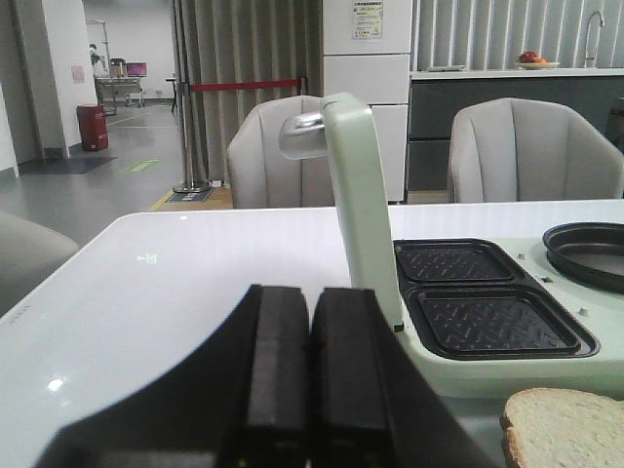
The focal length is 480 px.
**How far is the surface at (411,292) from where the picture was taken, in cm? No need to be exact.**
It's about 47 cm away.

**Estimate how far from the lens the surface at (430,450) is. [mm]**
66 mm.

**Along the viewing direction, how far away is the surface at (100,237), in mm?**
Maybe 810 mm.

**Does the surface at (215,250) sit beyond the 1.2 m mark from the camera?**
No.

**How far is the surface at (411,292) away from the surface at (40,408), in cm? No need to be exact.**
My estimate is 34 cm.

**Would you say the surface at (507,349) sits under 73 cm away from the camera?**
Yes.

